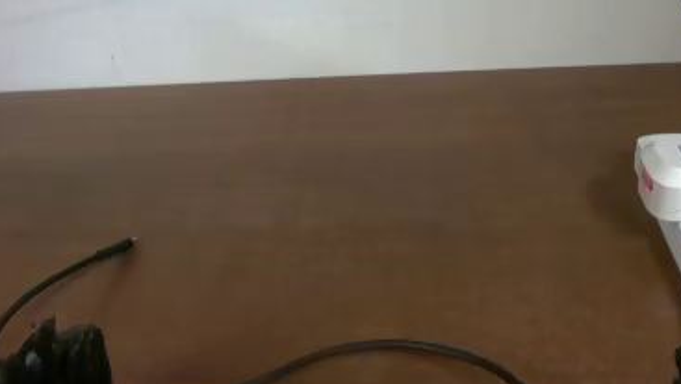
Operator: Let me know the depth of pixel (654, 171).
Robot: 13.2 in.
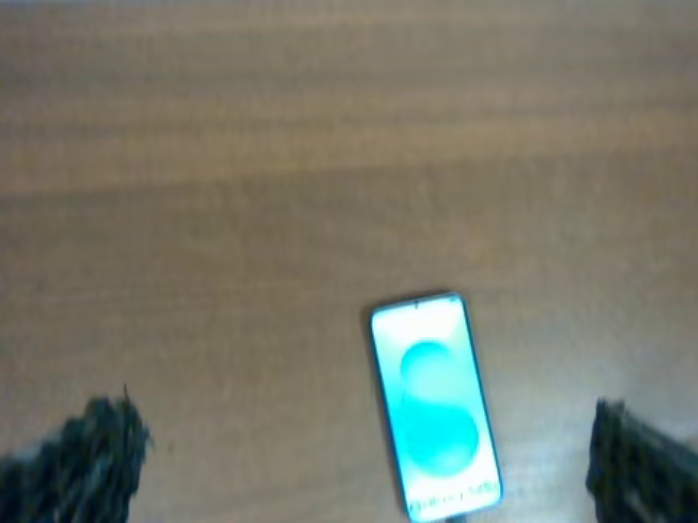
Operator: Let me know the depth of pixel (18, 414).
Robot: 13.0 in.
